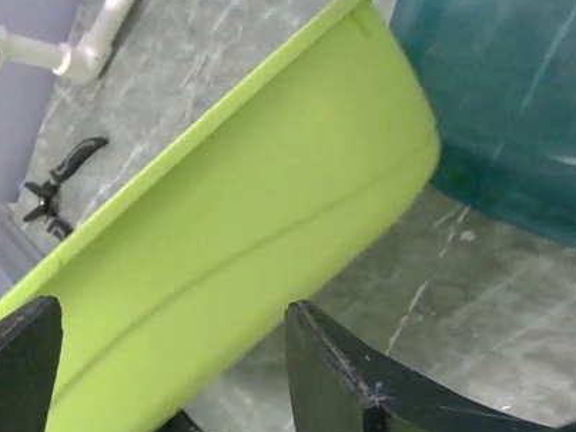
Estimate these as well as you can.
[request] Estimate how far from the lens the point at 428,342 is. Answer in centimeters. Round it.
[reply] ~41 cm
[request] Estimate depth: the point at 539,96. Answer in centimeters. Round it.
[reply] ~39 cm
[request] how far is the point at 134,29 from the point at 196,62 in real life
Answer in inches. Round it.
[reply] ~4 in
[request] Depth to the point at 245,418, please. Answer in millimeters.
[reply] ~498 mm
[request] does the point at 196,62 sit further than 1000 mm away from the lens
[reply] nope
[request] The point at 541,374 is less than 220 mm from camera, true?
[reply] nope
